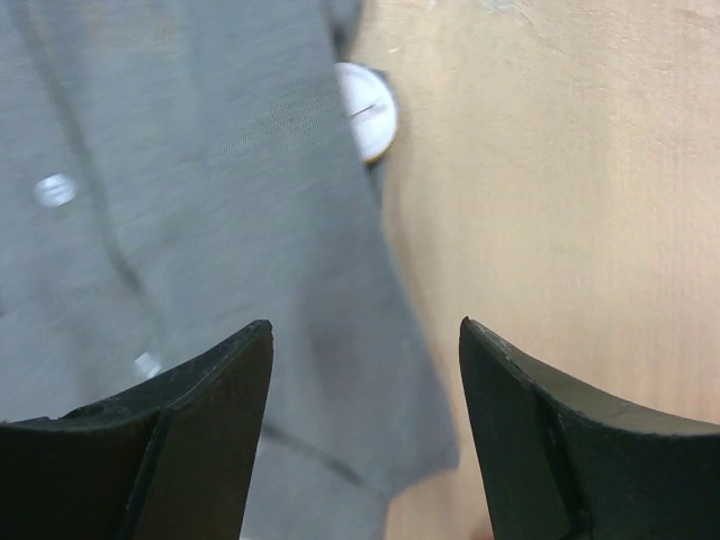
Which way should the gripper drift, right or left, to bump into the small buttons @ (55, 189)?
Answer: Left.
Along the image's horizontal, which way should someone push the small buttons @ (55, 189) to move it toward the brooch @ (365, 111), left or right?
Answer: Right.
